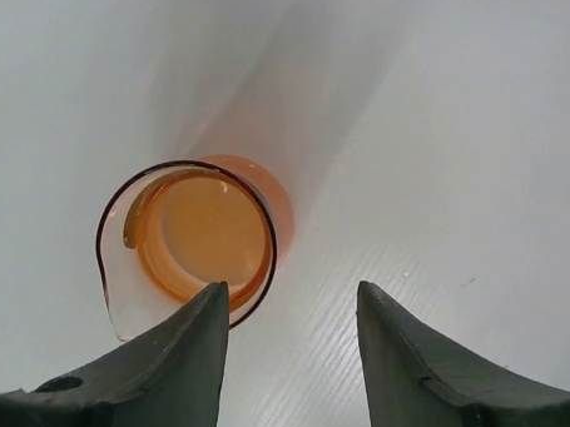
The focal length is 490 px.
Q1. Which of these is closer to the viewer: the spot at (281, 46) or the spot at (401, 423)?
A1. The spot at (401, 423).

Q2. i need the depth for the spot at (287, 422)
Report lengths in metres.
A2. 0.328 meters.

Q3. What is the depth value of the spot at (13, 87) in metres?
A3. 0.319 meters.

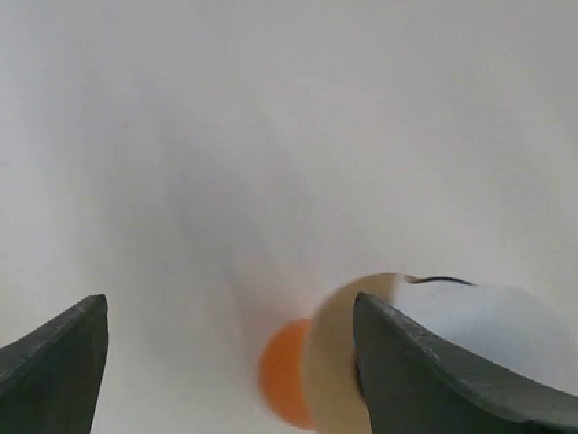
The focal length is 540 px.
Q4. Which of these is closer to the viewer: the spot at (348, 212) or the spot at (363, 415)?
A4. The spot at (363, 415).

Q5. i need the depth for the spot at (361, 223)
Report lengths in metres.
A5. 0.503 meters.

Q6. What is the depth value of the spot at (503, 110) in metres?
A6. 0.605 meters.

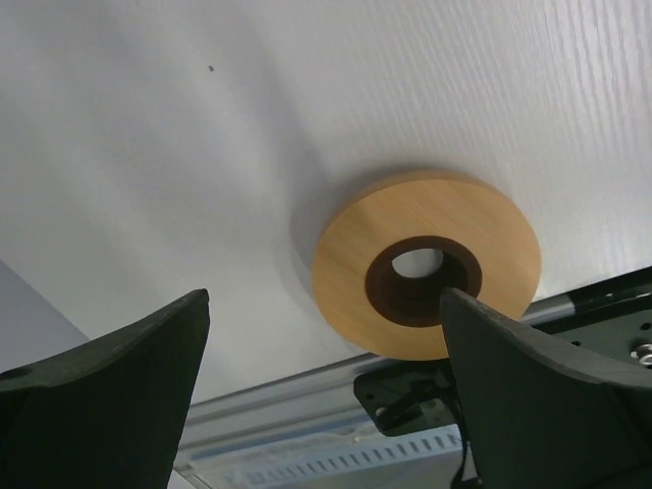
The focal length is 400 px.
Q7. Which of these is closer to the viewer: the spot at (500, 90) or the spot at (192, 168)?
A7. The spot at (500, 90).

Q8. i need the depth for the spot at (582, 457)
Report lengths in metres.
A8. 0.068 meters.

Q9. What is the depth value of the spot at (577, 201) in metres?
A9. 0.200 meters.

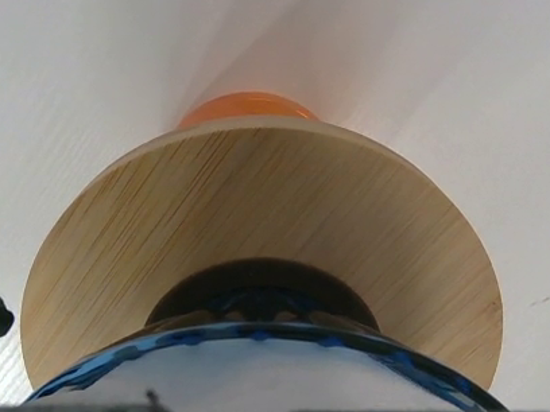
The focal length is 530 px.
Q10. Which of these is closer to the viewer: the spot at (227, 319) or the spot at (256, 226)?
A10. The spot at (227, 319).

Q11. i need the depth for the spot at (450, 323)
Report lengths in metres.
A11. 0.134 meters.

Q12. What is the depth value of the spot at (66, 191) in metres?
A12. 0.260 meters.

